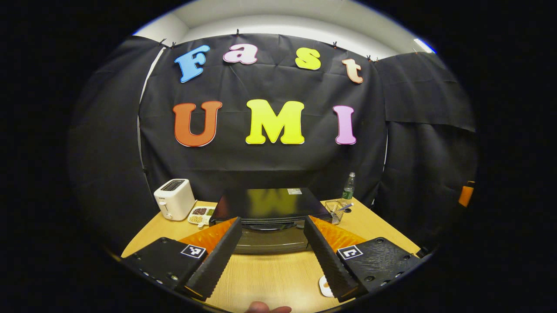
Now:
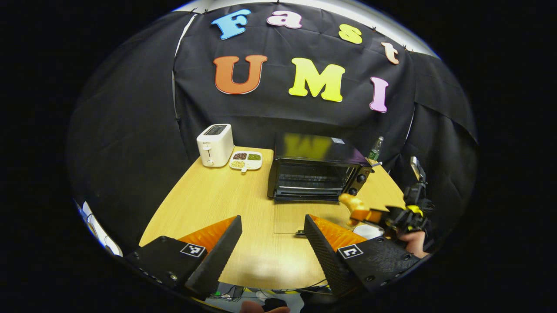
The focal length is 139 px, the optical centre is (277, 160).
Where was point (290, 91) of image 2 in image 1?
[248, 140]
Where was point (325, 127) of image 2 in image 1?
[288, 174]
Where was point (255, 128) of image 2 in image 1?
[215, 181]
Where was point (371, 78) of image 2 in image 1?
[334, 108]
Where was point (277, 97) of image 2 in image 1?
[235, 147]
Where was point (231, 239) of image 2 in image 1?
on the gripper
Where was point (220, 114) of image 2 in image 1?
[181, 167]
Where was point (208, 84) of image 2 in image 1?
[169, 135]
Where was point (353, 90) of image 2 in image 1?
[316, 126]
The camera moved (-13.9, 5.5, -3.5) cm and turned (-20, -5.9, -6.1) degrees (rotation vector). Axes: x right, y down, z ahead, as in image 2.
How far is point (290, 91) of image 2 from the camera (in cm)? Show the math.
Match in image 1: (248, 140)
Lens distortion: too large to triangulate
Depth ≈ 68.8 cm
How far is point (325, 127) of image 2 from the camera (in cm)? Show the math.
Match in image 1: (288, 174)
Lens distortion: too large to triangulate
Depth ≈ 78.7 cm
